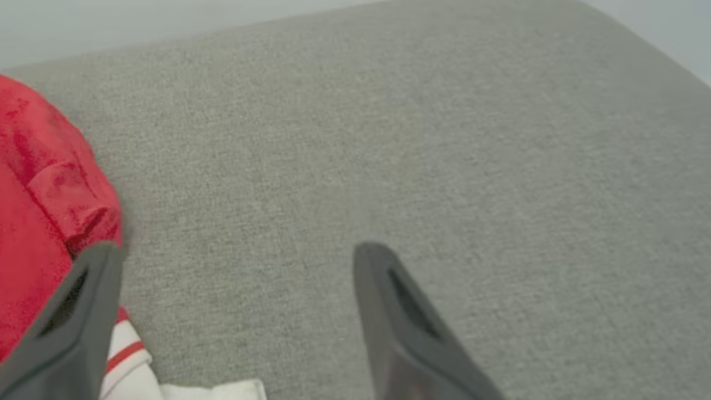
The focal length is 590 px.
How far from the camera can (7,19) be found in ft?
1.599

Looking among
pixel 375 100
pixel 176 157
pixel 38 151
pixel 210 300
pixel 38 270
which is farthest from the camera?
pixel 375 100

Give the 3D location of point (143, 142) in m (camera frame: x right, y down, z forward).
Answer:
(-0.105, -0.030, 0.281)

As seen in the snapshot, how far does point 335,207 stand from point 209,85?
12.4cm

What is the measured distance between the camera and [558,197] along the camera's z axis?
0.882 feet

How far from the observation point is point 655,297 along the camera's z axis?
235 mm

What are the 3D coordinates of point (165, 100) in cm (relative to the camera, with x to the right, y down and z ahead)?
(-10.4, -5.6, 31.4)

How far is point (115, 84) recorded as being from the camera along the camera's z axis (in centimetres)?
33.2

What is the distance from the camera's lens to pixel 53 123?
26.1 centimetres

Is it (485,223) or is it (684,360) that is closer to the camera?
(684,360)

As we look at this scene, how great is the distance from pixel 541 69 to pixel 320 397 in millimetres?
234

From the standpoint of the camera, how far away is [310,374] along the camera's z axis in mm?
196

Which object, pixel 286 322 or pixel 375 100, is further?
pixel 375 100

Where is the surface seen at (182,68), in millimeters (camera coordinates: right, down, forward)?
(-104, -81, 346)

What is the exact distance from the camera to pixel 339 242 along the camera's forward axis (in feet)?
0.785

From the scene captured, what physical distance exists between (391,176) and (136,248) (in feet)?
0.383

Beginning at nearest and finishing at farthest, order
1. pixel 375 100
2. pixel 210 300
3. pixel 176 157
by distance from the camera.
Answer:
pixel 210 300
pixel 176 157
pixel 375 100

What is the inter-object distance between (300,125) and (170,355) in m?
0.141

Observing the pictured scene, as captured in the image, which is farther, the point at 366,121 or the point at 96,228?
the point at 366,121

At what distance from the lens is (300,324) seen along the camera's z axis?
0.209 m

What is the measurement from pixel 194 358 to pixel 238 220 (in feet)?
0.223

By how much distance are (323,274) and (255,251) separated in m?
0.029

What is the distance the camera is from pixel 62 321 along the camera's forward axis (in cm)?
8.1
